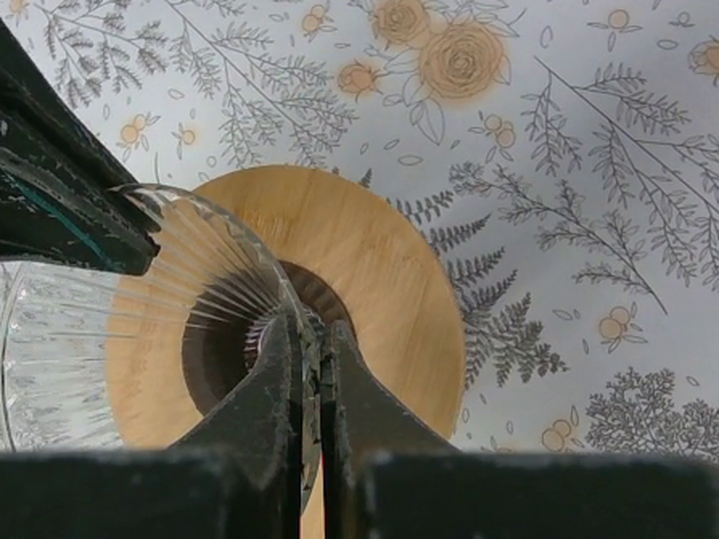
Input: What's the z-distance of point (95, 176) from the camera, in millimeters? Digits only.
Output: 139
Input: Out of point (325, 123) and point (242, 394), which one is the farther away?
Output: point (325, 123)
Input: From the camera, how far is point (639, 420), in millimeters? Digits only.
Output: 298
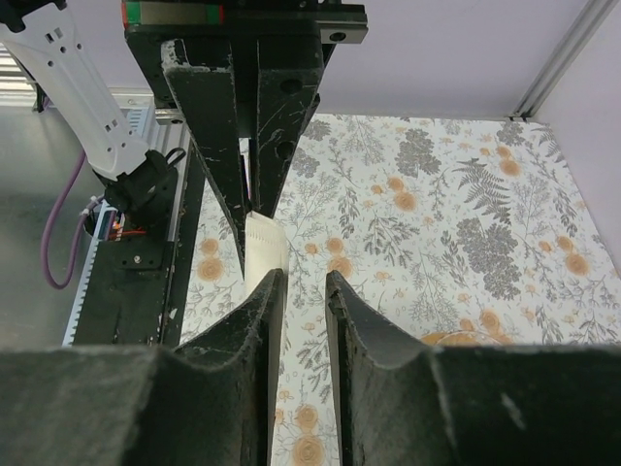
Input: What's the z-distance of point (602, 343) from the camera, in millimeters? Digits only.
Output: 569
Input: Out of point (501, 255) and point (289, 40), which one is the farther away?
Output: point (501, 255)
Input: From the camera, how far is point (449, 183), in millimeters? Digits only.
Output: 706
